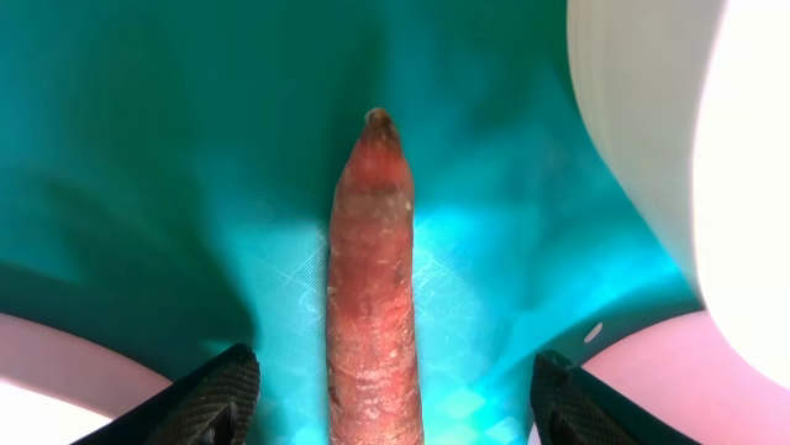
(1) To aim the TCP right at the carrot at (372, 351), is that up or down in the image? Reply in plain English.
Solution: Up, in the image.
